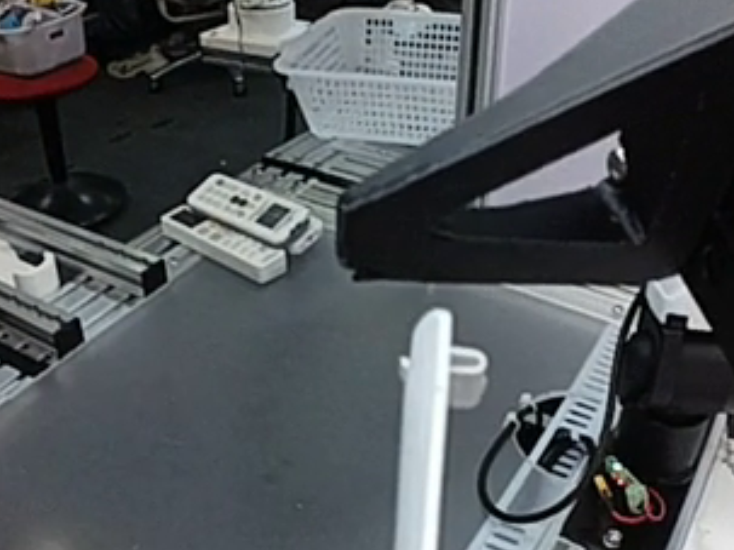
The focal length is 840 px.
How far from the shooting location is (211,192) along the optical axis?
32.46 inches

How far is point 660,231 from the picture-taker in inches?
5.66

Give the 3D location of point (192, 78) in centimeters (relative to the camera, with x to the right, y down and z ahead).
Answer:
(-72.5, -82.1, 337.4)

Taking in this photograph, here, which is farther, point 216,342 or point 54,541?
point 216,342

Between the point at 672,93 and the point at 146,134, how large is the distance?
2910 millimetres

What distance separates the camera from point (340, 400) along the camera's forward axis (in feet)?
2.080

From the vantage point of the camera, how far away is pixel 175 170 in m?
2.622

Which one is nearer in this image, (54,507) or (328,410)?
(54,507)

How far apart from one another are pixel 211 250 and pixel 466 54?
30.0 centimetres

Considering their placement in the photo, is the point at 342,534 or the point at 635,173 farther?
the point at 342,534

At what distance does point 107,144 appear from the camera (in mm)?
2808

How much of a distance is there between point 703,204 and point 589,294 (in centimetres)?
63.9

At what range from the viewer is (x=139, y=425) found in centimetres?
60.3

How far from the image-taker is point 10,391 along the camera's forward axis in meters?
0.632

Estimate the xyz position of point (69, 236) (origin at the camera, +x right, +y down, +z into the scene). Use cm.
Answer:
(-29.7, -4.1, 79.7)

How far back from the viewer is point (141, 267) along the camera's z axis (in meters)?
0.753

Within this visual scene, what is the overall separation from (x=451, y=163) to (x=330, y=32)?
102.4 cm

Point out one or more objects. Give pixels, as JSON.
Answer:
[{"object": "white basket", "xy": [388, 69]}]
